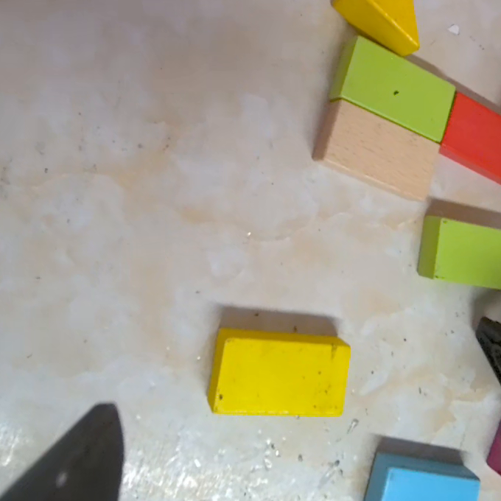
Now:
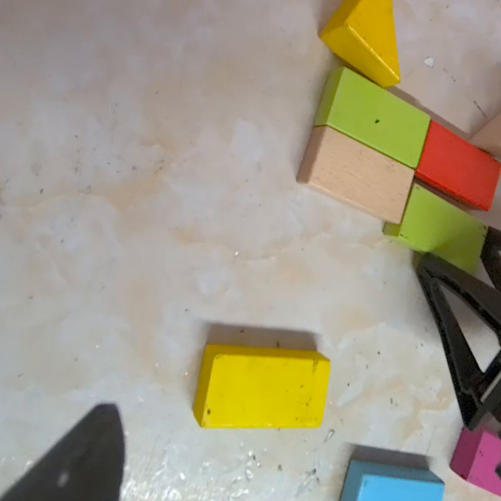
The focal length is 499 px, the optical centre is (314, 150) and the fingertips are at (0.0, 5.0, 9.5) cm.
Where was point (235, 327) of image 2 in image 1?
[249, 310]
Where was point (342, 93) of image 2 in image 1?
[357, 63]
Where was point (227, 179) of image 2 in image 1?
[237, 156]
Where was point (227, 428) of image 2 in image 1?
[241, 414]
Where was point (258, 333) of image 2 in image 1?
[274, 317]
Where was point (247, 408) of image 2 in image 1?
[261, 394]
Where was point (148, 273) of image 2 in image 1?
[156, 254]
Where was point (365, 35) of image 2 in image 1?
[380, 1]
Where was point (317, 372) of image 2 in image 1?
[335, 358]
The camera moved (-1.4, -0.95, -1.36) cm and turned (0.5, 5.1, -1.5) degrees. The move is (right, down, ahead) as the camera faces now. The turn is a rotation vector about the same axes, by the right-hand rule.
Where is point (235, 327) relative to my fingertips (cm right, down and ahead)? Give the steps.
Match in image 1: (249, 310)
Lens distortion: small
With the camera's turn undone = (249, 310) rotated by (-0.5, -5.1, 1.5) degrees = (199, 315)
Parallax in x = 199 − 235 = -36 px
Pixels from centre = 199 − 314 = -115 px
Depth = (focal length × move right − pixels from centre × move ahead) ÷ parallax = (499 × (-1.4) − (-115) × (-1.36)) ÷ (-36) = (-698.6 − 156.4) ÷ (-36) = -855 ÷ (-36) = 23.8 cm
Right of the camera ≈ -3.8 cm
Down from the camera ≈ 7.9 cm
From the fingertips = (right, down, depth) − fingertips = (-3.8, 7.9, 23.8) − (0.0, 5.0, 9.5) = (-3.8, 2.9, 14.3) cm
Is that point where the fingertips would close? no
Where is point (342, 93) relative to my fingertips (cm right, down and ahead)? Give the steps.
Match in image 1: (357, 63)
Lens distortion: small
With the camera's turn undone = (357, 63) rotated by (-0.5, -5.1, 1.5) degrees = (315, 68)
Parallax in x = 315 − 342 = -27 px
Pixels from centre = 315 − 314 = 1 px
Depth = (focal length × move right − pixels from centre × move ahead) ÷ parallax = (499 × (-1.4) − 1 × (-1.36)) ÷ (-27) = (-698.6 − (-1.36)) ÷ (-27) = -697.24 ÷ (-27) = 25.8 cm
Right of the camera ≈ 1.5 cm
Down from the camera ≈ -2.8 cm
From the fingertips = (right, down, depth) − fingertips = (1.5, -2.8, 25.8) − (0.0, 5.0, 9.5) = (1.5, -7.8, 16.3) cm
Is that point where the fingertips would close? no
